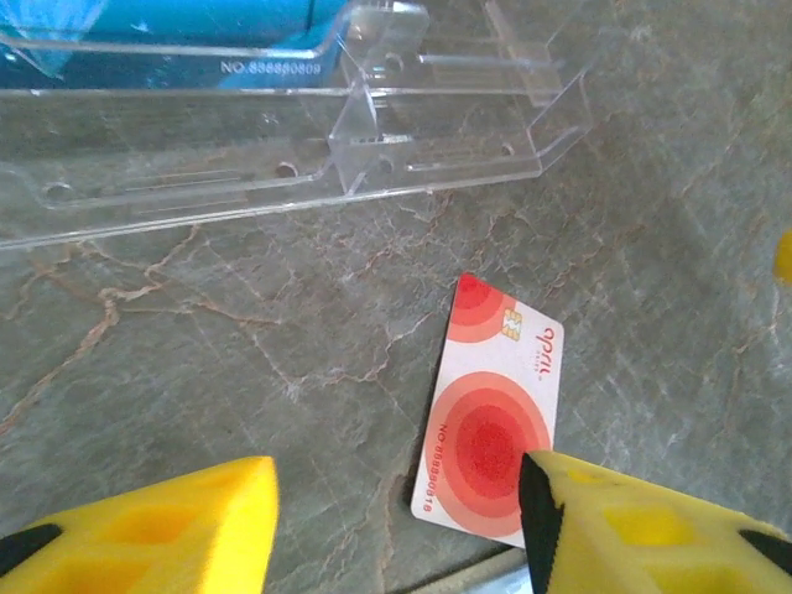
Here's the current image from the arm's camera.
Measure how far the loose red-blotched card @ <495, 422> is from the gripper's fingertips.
8.6 cm in a straight line.

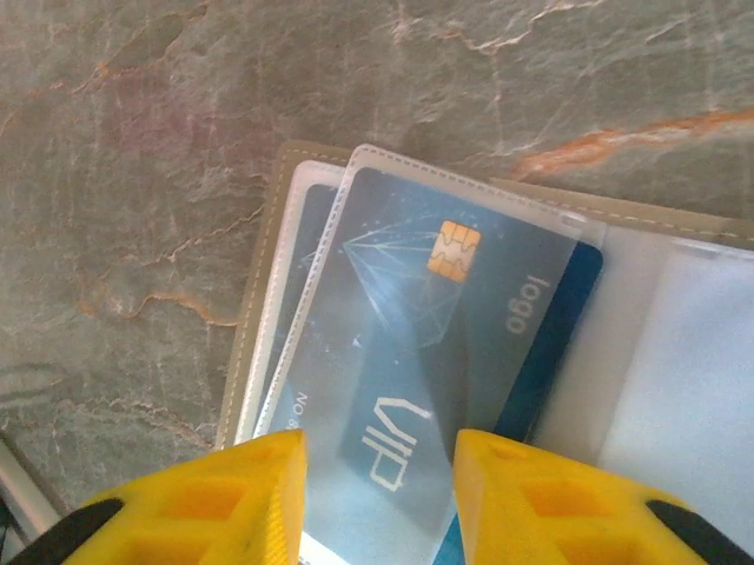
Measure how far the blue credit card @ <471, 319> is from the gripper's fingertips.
3.2 cm in a straight line.

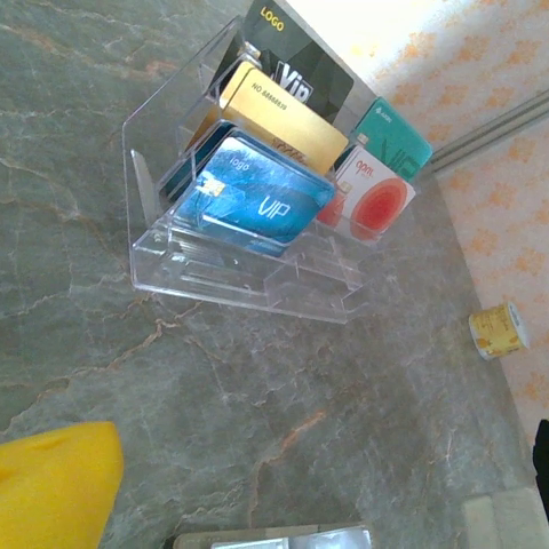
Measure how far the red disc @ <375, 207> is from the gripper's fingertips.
25.8 cm in a straight line.

